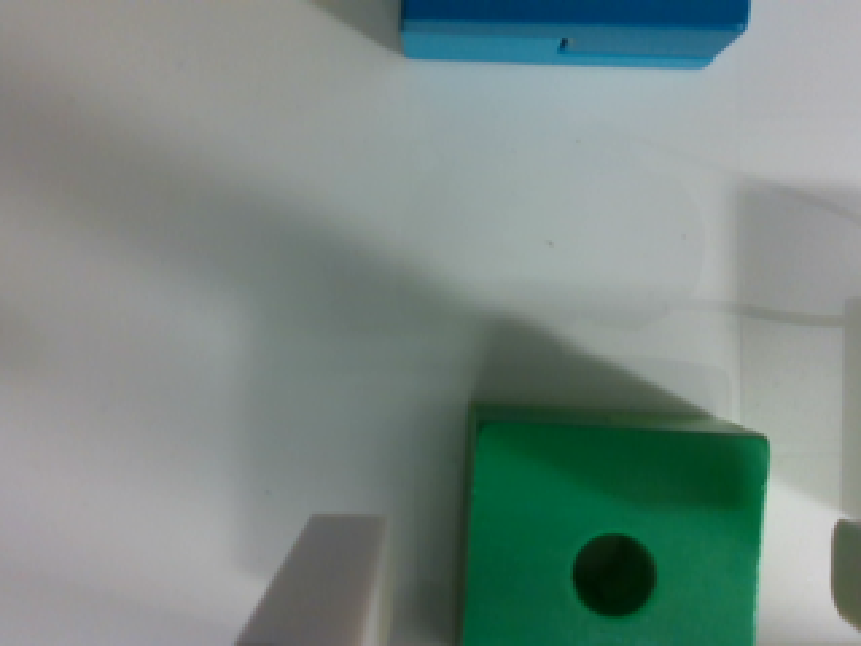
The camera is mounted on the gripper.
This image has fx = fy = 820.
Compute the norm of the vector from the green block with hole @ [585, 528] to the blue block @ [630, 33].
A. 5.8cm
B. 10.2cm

B

